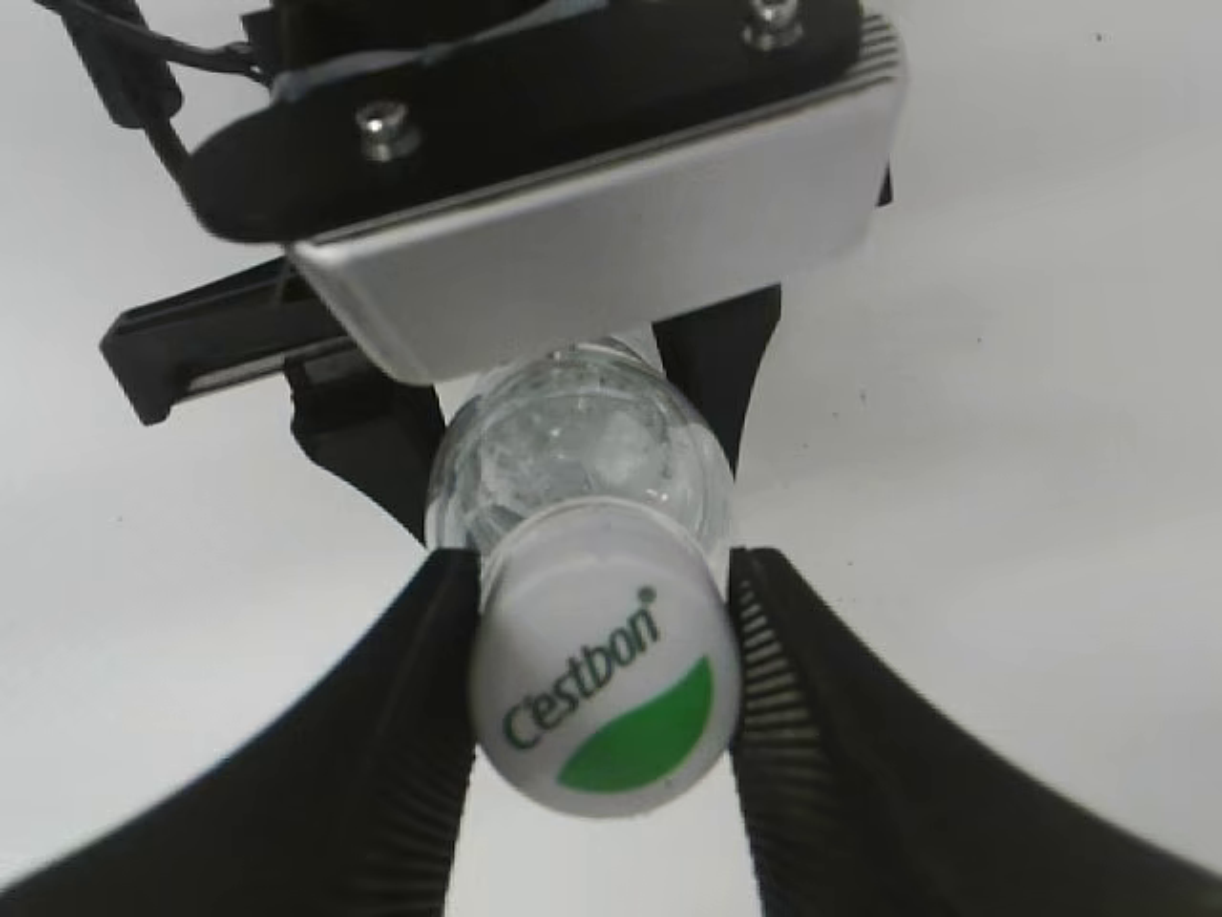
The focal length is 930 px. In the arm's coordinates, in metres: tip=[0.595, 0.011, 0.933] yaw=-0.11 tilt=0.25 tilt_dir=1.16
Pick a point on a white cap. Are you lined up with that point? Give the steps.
White cap: pixel (602, 660)
Going straight down, the gripper lands at: (607, 621)
Offset right in the image ≈ -0.004 m
Offset up in the image ≈ 0.007 m (as if seen from straight overhead; perspective puts the point's pixel below the landing spot)
Image right, in the arm's axes = (cos(yaw), sin(yaw)) = (cos(-0.11), sin(-0.11)) = (0.994, -0.110)
Image up, in the arm's axes = (-sin(yaw), cos(yaw)) = (0.110, 0.994)
Move = offset right * image right + offset up * image up = -0.004 * (0.994, -0.110) + 0.007 * (0.110, 0.994) = (-0.003, 0.007) m
New position = tip + move = (0.595, 0.011) + (-0.003, 0.007) = (0.592, 0.018) m
Length of the move = sqrt((-0.003)^2 + 0.007^2) = 0.008 m
Lined up (within 0.02 m)? 0.008 < 0.02, so yes
